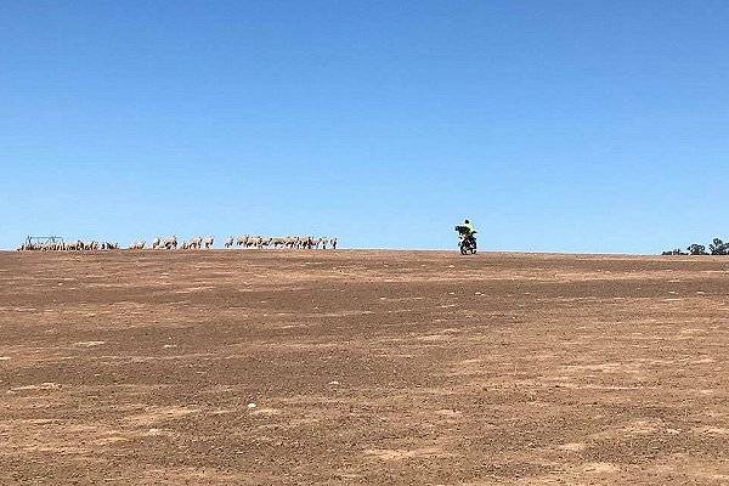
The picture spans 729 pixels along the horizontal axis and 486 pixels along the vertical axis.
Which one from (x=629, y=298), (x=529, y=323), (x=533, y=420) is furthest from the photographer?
(x=629, y=298)

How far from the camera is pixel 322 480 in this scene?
8977 mm

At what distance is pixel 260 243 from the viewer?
77312 mm

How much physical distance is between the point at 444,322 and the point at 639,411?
10626 mm

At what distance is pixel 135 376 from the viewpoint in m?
15.8

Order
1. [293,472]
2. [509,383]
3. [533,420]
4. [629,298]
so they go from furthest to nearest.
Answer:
[629,298] > [509,383] > [533,420] > [293,472]

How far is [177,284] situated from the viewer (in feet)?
115

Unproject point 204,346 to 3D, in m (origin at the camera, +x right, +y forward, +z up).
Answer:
(-3.95, 19.27, -2.57)

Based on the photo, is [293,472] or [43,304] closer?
[293,472]

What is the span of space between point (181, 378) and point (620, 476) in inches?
363

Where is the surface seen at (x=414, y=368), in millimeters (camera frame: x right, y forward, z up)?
(1012, 15633, -2523)

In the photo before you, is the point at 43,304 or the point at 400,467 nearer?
the point at 400,467

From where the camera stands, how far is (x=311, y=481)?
352 inches

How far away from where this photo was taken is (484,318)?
22453 millimetres

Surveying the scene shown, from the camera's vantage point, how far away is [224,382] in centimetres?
1488

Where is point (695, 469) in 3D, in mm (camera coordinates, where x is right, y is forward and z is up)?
(3794, 8930, -2597)

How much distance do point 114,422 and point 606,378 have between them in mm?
8414

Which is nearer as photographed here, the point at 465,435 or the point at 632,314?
the point at 465,435

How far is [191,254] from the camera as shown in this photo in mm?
54312

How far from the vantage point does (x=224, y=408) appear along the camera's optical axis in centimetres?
1267

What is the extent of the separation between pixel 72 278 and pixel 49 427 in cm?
2861

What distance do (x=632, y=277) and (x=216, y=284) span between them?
18051 millimetres

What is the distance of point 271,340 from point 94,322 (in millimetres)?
7506
